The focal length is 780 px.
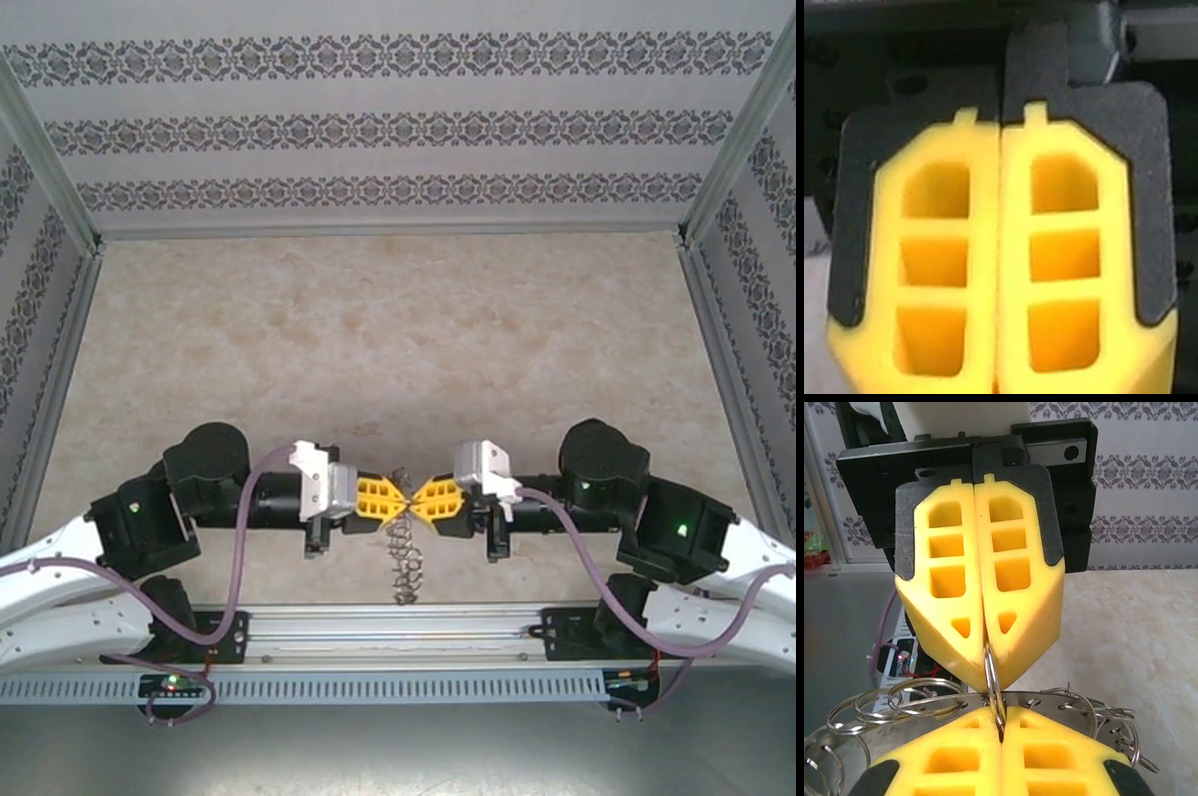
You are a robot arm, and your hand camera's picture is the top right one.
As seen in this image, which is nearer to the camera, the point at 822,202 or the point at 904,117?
the point at 904,117

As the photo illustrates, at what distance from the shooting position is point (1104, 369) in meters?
0.11

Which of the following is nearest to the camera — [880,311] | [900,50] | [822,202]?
[880,311]

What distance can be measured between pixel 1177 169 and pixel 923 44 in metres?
0.06

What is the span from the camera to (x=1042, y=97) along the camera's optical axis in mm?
128

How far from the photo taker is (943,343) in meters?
0.12

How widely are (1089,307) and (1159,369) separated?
0.51 inches

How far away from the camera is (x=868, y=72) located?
5.68 inches

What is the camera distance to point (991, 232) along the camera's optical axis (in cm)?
11.8

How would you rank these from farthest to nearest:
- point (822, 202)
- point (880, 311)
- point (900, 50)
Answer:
point (822, 202)
point (900, 50)
point (880, 311)

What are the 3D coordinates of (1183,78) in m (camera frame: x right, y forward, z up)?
(0.036, 0.155, 0.023)

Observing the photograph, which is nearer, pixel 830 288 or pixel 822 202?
pixel 830 288

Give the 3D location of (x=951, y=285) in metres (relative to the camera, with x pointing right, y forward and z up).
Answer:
(-0.008, 0.123, -0.014)

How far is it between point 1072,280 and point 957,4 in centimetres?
5.6

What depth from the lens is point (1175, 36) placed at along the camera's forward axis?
0.480 feet

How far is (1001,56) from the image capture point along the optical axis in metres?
0.14

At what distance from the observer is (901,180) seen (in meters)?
0.12

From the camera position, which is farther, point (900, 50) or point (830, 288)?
point (900, 50)

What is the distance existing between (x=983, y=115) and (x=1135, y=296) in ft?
0.13

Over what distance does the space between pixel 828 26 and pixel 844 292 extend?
0.05 meters

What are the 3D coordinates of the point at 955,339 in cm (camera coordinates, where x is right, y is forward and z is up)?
(-0.7, 11.6, -2.1)

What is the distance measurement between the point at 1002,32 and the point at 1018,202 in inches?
1.38

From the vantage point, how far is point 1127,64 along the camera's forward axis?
0.455 feet
